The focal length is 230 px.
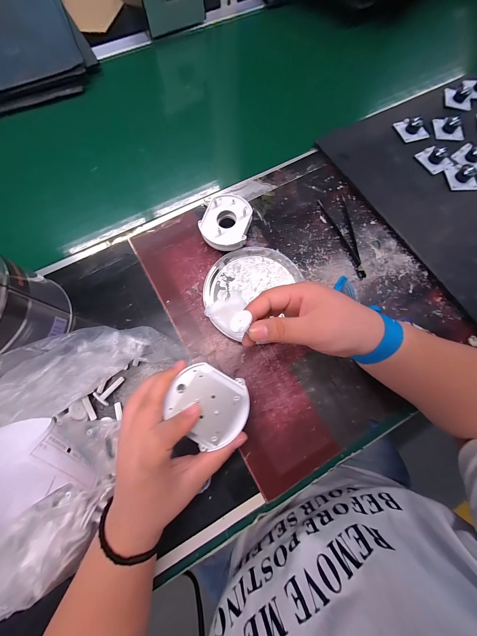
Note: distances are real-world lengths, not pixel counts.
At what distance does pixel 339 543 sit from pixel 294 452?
0.251 feet

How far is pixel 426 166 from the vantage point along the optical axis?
1.171 ft

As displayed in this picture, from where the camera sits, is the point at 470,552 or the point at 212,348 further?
the point at 212,348

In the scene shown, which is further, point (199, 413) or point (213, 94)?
point (213, 94)

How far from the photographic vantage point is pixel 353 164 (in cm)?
35.4

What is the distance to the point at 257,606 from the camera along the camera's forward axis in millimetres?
190

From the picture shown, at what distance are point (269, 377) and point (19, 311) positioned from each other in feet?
0.875

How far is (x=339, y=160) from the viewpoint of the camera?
359 mm

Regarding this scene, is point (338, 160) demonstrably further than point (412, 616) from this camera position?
Yes

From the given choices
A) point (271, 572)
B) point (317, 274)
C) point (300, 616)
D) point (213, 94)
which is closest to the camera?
point (300, 616)

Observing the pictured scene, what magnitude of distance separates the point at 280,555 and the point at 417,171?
1.738 ft

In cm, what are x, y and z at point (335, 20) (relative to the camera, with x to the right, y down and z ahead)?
(21.6, -66.3, 50.9)

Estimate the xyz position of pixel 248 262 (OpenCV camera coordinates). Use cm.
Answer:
(1.4, -7.6, 31.4)

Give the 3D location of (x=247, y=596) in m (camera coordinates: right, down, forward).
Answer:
(0.008, 0.245, 0.201)

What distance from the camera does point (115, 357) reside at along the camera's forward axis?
0.246m

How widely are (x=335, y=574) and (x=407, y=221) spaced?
0.410m

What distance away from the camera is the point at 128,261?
12.40 inches

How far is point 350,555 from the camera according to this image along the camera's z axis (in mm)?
188

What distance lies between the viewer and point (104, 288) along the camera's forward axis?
30.5cm

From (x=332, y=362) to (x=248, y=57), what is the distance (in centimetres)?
81.2

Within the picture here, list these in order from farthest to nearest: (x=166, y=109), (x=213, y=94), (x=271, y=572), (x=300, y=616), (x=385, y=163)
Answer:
(x=213, y=94) > (x=166, y=109) > (x=385, y=163) > (x=271, y=572) > (x=300, y=616)

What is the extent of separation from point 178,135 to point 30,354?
719 mm

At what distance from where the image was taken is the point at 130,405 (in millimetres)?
183
